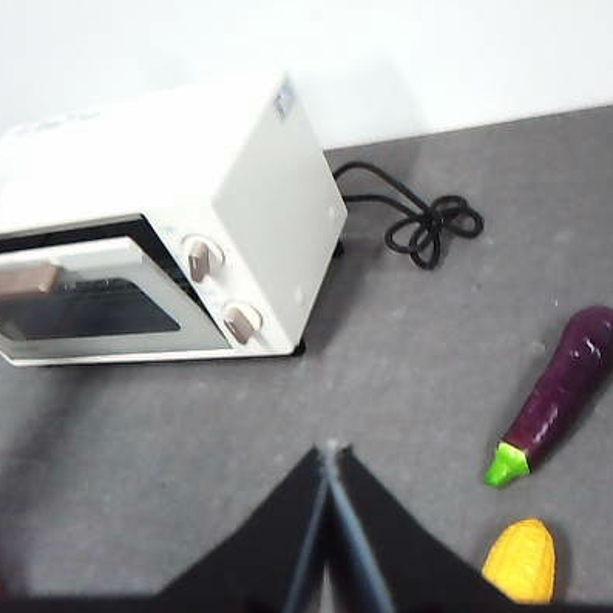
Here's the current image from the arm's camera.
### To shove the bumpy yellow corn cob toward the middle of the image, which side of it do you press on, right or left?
Right.

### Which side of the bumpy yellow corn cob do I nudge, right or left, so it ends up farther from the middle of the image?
Left.

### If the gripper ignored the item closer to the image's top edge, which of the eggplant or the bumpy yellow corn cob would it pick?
The bumpy yellow corn cob.

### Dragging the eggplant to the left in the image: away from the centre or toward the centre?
Toward the centre.

